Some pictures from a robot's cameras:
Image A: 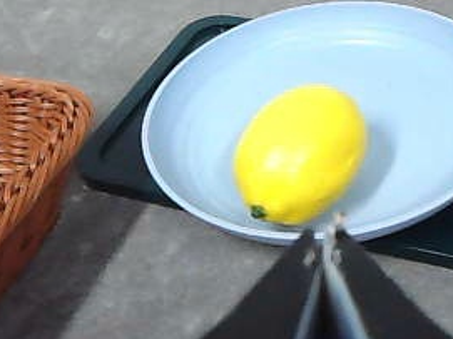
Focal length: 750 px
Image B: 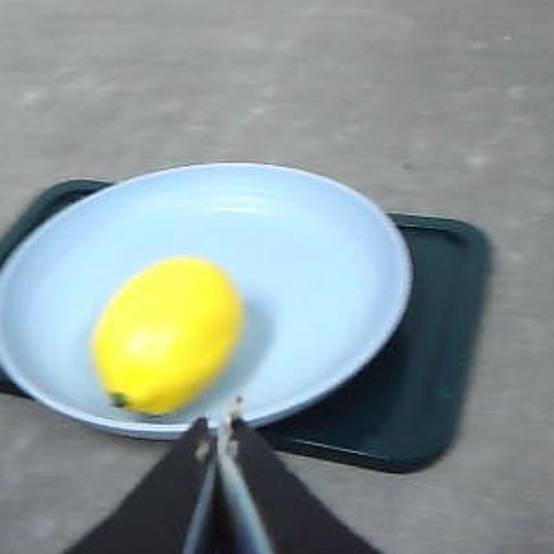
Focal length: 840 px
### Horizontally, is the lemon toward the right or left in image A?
Right.

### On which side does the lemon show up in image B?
Left.

